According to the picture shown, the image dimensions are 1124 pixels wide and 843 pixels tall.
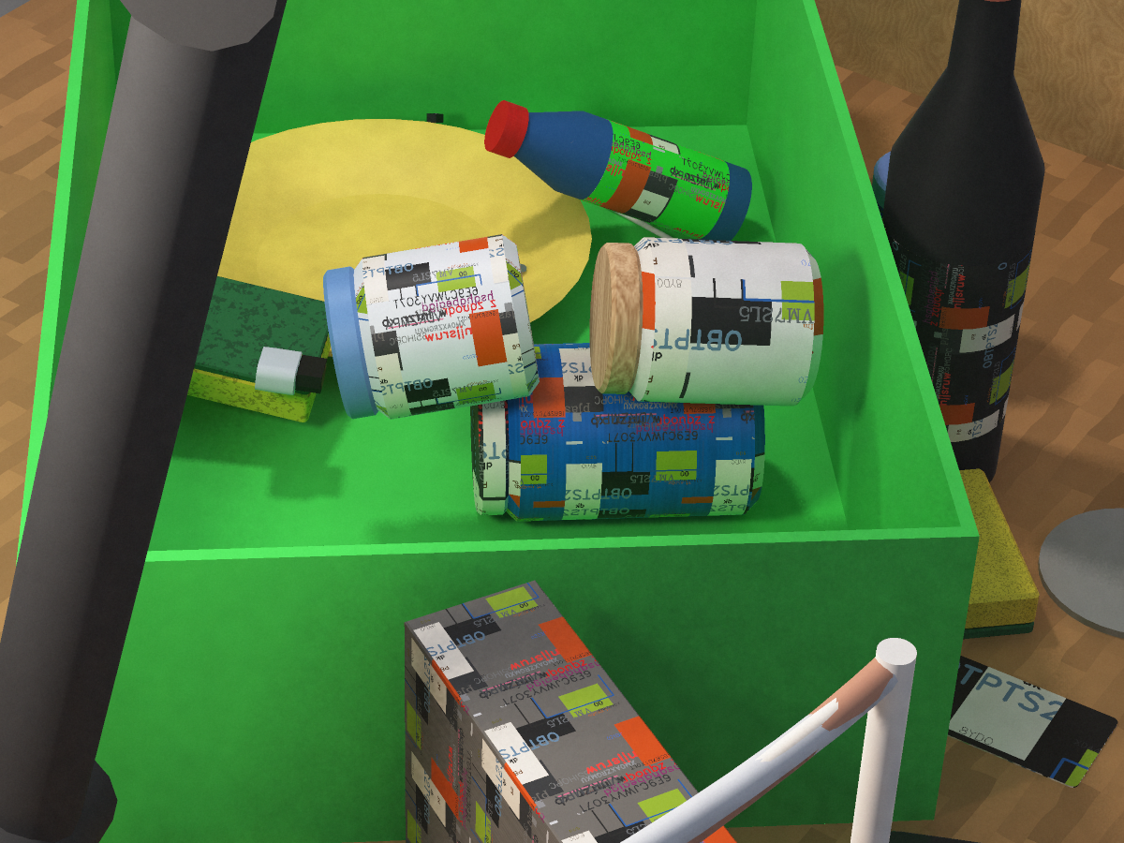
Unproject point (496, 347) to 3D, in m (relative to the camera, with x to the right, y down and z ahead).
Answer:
(-0.031, -0.035, 1.321)

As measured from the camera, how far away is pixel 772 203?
1653 mm

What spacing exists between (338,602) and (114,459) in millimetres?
247

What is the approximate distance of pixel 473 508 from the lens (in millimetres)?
1442

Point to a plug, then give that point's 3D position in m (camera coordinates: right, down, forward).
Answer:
(289, 372), at (-0.138, -0.025, 1.419)

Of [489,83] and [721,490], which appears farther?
[489,83]

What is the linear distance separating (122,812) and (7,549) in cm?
22.2

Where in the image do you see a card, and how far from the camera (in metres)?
(1027, 723), 1.332 metres

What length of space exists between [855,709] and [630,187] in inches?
29.22

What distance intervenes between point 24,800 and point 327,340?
0.460 meters

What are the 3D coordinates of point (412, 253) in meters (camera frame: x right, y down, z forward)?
(-0.072, -0.081, 1.343)

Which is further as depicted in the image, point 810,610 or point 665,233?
point 665,233

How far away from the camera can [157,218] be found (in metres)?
0.869

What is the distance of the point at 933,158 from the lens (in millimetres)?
1349

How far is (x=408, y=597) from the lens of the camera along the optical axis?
3.843 ft

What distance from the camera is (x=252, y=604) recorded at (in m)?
1.167

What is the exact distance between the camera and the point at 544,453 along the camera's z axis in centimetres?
137.8

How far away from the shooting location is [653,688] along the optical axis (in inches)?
47.86

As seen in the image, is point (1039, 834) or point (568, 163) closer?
point (1039, 834)
